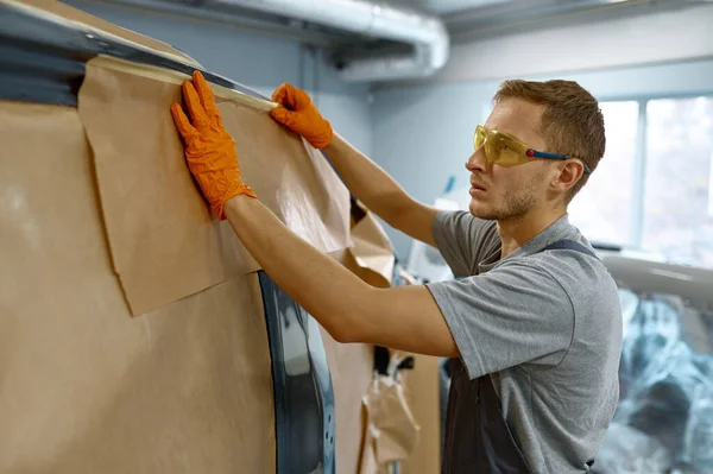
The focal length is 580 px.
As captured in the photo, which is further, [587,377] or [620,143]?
[620,143]

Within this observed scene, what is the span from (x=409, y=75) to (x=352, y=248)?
9.00 ft

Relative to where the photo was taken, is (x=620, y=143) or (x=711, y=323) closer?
(x=711, y=323)

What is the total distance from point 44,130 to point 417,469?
5.25 ft

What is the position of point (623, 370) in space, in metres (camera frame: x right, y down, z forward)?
(1.03, 0.51, 2.24)

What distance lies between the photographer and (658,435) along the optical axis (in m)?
2.12

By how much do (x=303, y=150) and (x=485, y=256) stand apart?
50 cm

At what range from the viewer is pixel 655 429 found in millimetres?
2129

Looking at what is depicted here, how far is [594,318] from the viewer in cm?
103

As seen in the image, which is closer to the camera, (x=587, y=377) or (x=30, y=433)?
(x=30, y=433)

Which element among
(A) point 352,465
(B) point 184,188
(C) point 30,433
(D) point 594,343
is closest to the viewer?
(C) point 30,433

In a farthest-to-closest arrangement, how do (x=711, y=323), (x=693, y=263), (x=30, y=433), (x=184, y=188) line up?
(x=693, y=263) → (x=711, y=323) → (x=184, y=188) → (x=30, y=433)

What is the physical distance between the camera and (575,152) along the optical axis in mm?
1160

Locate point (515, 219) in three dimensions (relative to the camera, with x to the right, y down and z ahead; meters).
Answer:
(0.32, -0.04, 1.18)

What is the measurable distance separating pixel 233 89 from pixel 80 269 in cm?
49

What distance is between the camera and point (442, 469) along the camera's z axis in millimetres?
1292

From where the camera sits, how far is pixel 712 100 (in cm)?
313

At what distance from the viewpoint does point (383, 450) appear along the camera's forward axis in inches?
56.9

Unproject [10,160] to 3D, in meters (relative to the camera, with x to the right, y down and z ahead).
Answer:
(-0.32, -0.07, 0.54)

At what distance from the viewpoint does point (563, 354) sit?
103 cm

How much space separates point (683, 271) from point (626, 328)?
0.31 metres

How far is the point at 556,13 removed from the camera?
11.5 ft

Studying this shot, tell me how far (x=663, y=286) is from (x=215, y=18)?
9.34ft
